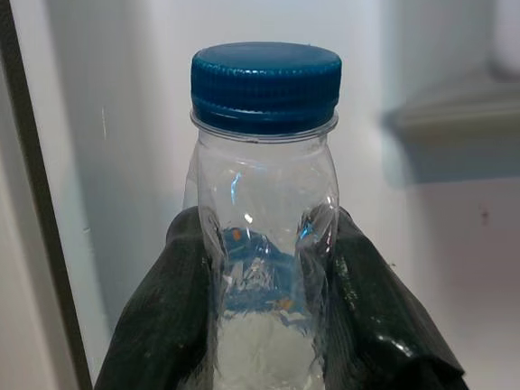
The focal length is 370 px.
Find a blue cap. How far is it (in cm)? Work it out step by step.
Position in the image: (252, 88)
Edge pixels: (191, 88), (338, 88)
Size in pixels = 338 - 191 = 147 px
True size ≈ 2.7 cm
Depth = focal length · true size / size in pixels = 370 · 2.7 / 147 = 6.8 cm
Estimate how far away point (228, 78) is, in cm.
6.3
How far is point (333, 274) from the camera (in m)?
0.07
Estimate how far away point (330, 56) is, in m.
0.07
